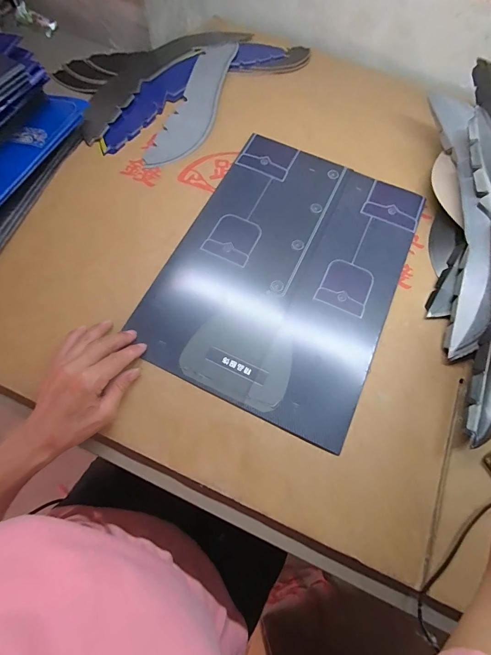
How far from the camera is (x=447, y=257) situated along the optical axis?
1.460 ft

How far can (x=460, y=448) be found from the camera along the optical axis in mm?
365

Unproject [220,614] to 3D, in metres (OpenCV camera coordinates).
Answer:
(-0.030, 0.347, 0.400)

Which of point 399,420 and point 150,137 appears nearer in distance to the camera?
point 399,420

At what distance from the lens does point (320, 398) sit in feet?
1.228

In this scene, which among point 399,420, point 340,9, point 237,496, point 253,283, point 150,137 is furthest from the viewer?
point 340,9

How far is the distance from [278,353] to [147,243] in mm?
226

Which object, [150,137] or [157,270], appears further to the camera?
[150,137]

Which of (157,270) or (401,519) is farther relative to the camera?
(157,270)

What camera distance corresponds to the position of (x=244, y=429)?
358 millimetres

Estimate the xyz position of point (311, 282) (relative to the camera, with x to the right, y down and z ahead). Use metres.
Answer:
(0.085, -0.058, 0.425)

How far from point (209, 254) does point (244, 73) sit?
1.271 ft

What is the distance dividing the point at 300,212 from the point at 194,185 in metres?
0.159

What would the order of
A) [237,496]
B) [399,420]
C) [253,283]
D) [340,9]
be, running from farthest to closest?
[340,9] > [253,283] > [399,420] > [237,496]

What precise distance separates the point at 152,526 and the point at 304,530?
0.227 meters

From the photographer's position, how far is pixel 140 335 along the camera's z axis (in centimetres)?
39.0

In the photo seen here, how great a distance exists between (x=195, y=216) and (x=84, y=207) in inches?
6.04

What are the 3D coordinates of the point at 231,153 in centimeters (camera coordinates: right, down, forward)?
(-2.1, -26.4, 50.4)

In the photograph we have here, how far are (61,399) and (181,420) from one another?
0.119 m

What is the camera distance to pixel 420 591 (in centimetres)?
31.3

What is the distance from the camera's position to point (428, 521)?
1.108 ft

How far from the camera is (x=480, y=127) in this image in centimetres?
43.5

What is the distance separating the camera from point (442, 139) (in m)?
0.494
